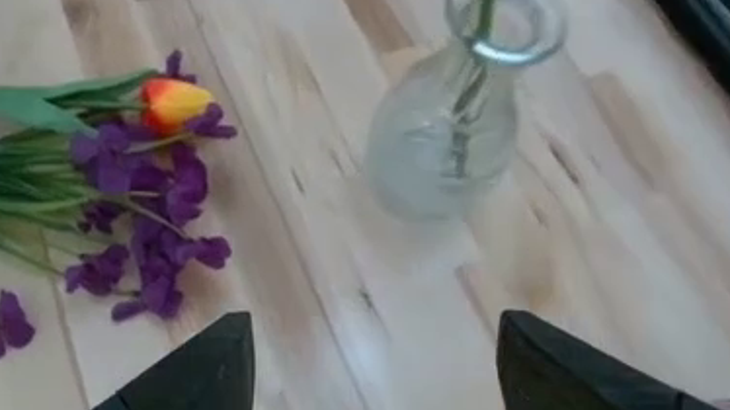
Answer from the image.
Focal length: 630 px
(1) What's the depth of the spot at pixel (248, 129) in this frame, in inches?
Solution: 14.5
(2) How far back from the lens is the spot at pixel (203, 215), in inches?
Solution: 13.3
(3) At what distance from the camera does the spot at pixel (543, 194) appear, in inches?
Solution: 15.3
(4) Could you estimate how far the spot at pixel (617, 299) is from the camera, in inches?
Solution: 14.3
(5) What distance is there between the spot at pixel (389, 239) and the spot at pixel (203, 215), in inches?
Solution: 4.0
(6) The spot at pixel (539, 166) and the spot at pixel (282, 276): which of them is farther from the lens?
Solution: spot at pixel (539, 166)
